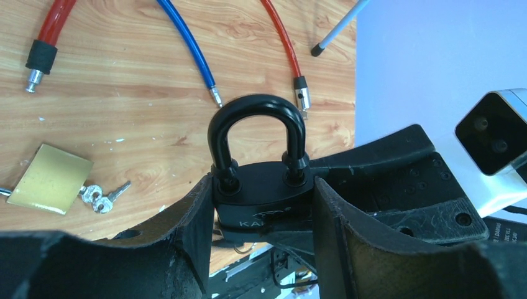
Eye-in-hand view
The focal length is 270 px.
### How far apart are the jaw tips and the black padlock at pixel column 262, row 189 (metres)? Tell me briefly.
Something like 0.019m.

